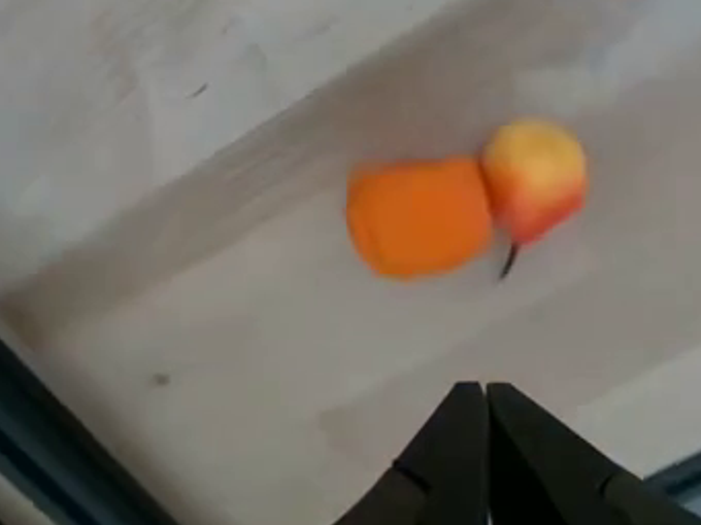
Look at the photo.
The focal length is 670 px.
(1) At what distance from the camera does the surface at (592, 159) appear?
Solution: 0.213 m, roughly.
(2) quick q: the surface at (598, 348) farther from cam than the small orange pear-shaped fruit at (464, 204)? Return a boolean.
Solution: True
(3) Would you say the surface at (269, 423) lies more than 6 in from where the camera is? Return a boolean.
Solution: True
